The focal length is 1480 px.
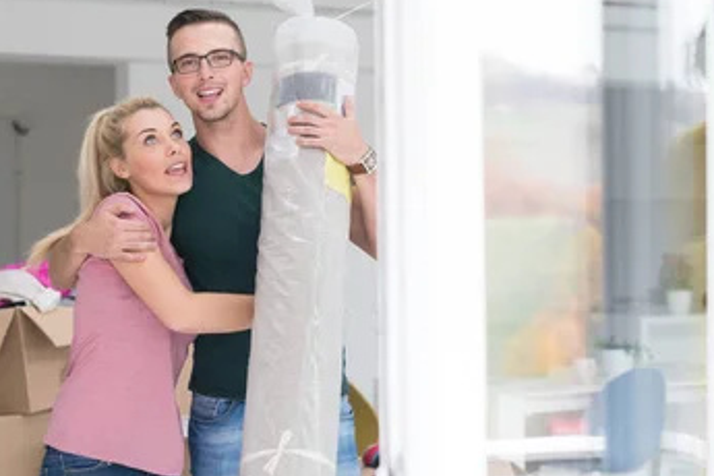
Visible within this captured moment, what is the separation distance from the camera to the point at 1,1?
19.0 feet

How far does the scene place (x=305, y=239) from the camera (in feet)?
7.54

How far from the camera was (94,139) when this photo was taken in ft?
8.77

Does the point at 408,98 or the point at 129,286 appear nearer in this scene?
the point at 408,98

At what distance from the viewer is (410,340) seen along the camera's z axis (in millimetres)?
1644

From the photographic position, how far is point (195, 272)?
2.59m

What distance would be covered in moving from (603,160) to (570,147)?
4cm

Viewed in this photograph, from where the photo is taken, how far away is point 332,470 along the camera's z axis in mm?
2323

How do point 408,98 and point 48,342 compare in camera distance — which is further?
point 48,342

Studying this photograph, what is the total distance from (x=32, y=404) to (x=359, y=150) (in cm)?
178

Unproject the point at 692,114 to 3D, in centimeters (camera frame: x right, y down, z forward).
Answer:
(39, -15, 175)

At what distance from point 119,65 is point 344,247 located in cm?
401

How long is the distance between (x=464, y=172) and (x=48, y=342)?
2458 millimetres

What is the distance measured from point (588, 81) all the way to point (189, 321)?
0.94 meters

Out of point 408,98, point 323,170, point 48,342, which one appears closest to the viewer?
point 408,98

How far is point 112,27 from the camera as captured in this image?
5998mm

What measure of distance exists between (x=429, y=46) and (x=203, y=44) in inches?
38.9

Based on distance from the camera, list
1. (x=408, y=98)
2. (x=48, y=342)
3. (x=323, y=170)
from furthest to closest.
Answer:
(x=48, y=342) → (x=323, y=170) → (x=408, y=98)

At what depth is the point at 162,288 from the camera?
2.42 meters

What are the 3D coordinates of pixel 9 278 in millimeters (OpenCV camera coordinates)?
(-948, 110, 4029)

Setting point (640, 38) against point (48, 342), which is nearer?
point (640, 38)

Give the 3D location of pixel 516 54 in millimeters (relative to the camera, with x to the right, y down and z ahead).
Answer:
(182, -209, 1696)

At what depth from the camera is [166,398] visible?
103 inches
